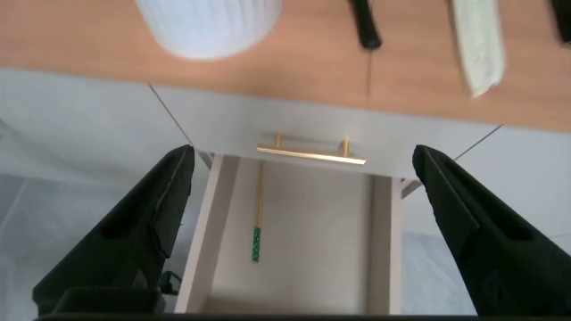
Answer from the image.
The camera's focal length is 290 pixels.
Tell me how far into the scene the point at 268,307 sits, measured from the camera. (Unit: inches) 21.8 inches
